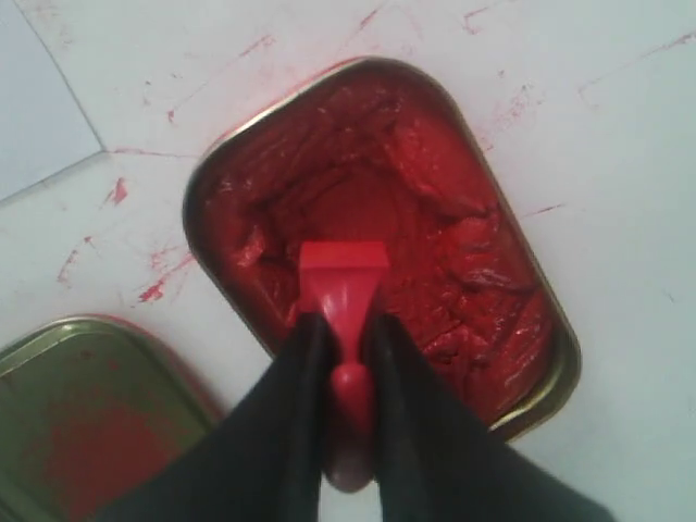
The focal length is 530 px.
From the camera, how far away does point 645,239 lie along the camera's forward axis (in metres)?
0.182

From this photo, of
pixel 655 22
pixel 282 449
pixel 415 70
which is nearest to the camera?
pixel 282 449

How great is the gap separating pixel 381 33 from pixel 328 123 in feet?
0.100

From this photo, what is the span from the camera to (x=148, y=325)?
0.168 meters

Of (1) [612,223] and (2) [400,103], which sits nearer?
(2) [400,103]

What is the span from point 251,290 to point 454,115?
0.072m

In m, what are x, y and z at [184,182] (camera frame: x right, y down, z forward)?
(-0.047, -0.017, 0.156)

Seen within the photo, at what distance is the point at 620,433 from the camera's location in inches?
8.07

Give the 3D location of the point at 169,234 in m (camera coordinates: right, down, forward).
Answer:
(-0.053, -0.001, 0.160)

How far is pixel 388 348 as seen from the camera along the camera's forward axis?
0.102 m

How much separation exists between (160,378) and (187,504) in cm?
12.0

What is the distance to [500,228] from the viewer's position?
0.508 feet

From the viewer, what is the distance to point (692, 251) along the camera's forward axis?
0.609 feet

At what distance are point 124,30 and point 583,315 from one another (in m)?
0.169

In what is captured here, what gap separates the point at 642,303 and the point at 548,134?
7.2 centimetres

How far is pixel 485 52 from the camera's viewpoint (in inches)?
6.19

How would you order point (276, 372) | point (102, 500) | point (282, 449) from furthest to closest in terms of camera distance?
point (102, 500) → point (276, 372) → point (282, 449)

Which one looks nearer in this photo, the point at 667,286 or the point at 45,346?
the point at 45,346

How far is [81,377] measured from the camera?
16.9 cm

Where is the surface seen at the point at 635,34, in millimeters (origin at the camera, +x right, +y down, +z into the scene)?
(86, -61, 161)

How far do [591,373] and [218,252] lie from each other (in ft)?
0.461

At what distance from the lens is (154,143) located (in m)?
0.152

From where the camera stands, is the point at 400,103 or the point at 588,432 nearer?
the point at 400,103
